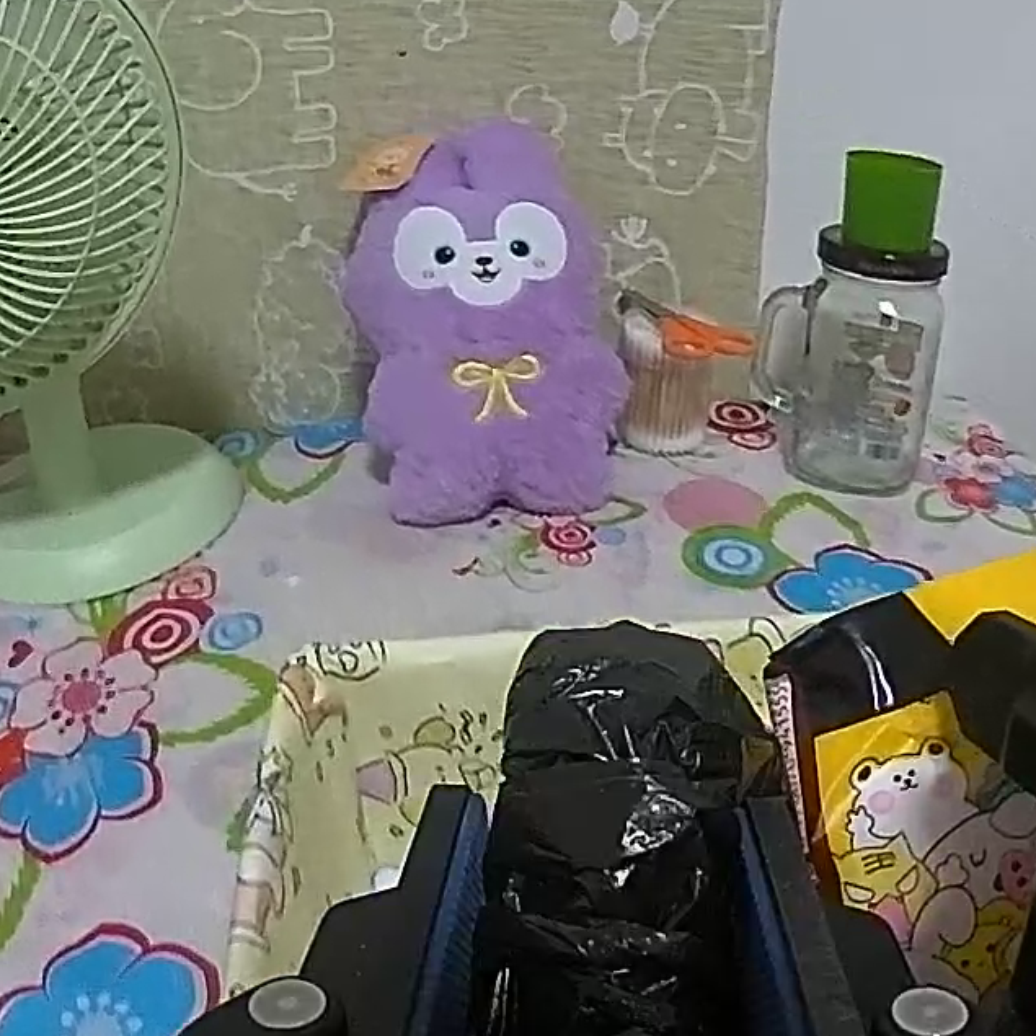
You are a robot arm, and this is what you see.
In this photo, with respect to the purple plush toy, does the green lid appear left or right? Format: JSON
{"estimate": "right"}

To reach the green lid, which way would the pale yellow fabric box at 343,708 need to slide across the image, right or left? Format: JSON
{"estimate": "right"}

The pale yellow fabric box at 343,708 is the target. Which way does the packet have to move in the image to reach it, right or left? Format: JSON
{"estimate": "left"}

